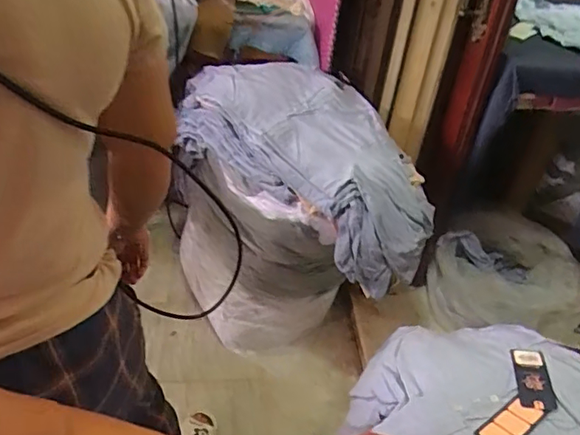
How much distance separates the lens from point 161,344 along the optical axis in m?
1.582

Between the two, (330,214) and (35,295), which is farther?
(330,214)

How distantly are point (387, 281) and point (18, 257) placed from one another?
3.087 ft

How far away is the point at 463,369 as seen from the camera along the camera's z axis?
703 millimetres

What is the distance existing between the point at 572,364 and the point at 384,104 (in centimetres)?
96.2

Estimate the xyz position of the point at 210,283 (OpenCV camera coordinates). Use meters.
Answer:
(-0.242, 0.202, 1.578)

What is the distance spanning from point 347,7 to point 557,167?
3.033 ft

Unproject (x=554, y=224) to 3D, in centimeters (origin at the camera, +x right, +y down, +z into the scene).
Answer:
(102.5, 2.8, 193.4)

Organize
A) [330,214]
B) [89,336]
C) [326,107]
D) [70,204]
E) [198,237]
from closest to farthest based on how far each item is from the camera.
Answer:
1. [70,204]
2. [89,336]
3. [330,214]
4. [326,107]
5. [198,237]

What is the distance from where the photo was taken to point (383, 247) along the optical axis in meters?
1.225

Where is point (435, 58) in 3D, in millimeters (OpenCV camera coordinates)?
(406, -443, 1424)

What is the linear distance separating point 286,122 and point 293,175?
15.8 cm

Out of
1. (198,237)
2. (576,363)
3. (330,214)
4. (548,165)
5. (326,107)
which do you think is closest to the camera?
(576,363)

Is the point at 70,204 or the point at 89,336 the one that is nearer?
the point at 70,204

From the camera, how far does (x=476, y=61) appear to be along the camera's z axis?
53.90 inches

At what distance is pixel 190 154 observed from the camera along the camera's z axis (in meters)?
1.541

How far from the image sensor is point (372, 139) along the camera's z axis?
1349 mm

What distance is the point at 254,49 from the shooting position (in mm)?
1669

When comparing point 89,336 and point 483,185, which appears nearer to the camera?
point 89,336

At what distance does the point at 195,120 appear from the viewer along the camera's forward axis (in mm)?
1462

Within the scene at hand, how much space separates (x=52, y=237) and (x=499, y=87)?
1230mm

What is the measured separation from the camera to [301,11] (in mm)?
1767

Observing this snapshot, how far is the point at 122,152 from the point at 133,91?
0.075m
